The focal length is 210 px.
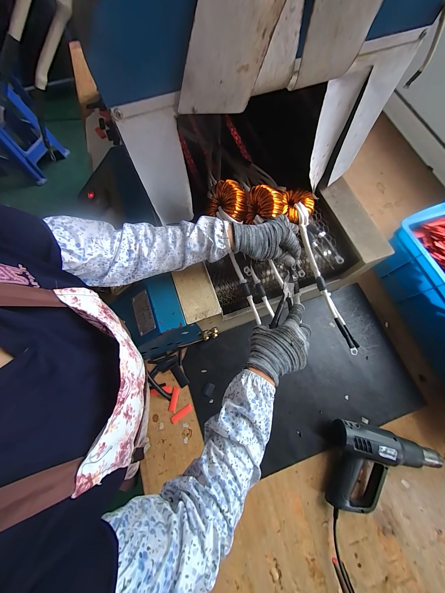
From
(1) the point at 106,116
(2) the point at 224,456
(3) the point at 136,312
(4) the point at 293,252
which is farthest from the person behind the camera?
(1) the point at 106,116

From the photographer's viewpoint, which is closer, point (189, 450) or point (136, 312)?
point (136, 312)

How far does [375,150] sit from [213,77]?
0.926 meters

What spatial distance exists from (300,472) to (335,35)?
2.580 ft

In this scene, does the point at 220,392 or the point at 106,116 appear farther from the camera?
the point at 106,116

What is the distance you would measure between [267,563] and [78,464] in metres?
0.576

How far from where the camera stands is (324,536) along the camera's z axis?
47.8 centimetres

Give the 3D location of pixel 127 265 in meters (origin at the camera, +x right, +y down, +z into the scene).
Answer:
(-0.148, -0.049, 0.328)

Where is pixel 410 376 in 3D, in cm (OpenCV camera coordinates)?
(51.9, 22.1, 58.0)

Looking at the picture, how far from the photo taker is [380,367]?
0.588 metres

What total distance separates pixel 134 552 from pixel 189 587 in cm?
6.2

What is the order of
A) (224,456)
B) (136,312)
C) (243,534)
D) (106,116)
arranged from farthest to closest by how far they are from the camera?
1. (106,116)
2. (243,534)
3. (136,312)
4. (224,456)

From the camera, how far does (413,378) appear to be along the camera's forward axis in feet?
1.896

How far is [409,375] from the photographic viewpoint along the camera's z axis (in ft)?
1.908

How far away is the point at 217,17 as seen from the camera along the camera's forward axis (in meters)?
0.203

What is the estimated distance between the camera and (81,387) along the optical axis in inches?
8.39

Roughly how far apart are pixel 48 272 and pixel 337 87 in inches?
19.02

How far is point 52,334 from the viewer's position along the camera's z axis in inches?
7.87

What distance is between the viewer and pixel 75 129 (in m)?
1.853

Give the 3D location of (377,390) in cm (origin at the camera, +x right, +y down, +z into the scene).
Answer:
(42.0, 25.6, 57.0)

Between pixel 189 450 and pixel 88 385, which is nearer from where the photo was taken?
pixel 88 385

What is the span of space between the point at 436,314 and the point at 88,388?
0.750 m

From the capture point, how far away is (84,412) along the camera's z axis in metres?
0.205
